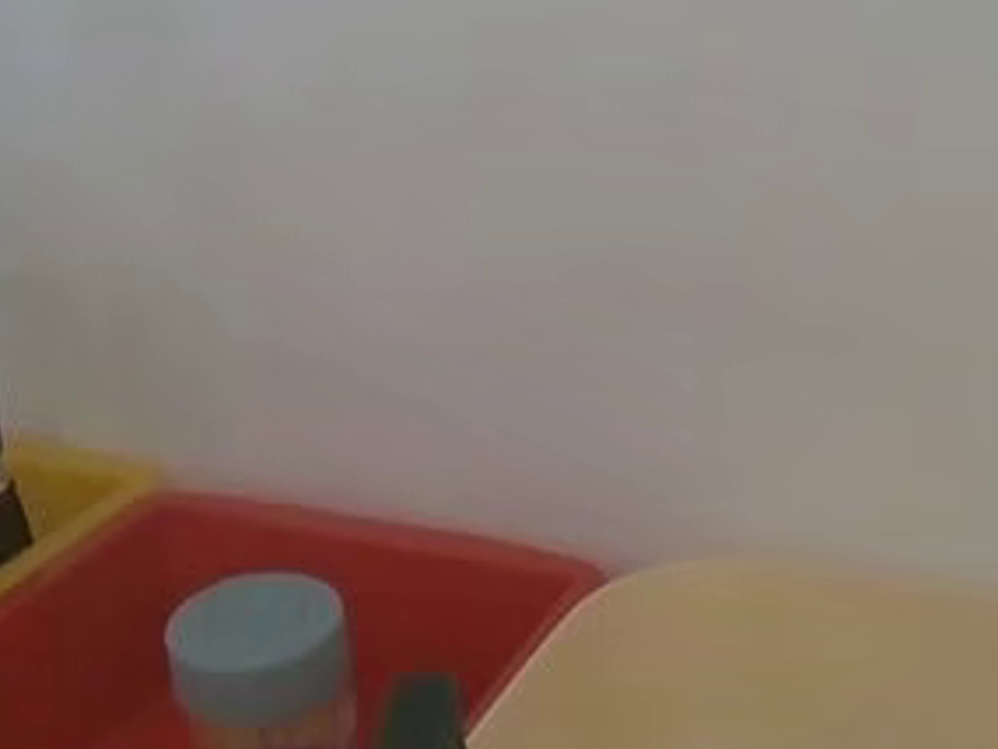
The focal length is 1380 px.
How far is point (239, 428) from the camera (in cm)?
50.3
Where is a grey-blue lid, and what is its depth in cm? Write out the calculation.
Position in the image: (253, 642)
Opposite edges: (169, 651), (348, 651)
Apparent size = 348 - 169 = 179 px
Physical size ~ 4.8 cm
Distance from the camera = focal length * physical size / apparent size = 1380 * 4.8 / 179 = 37.0 cm
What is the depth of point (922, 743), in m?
0.43
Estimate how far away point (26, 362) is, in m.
0.52
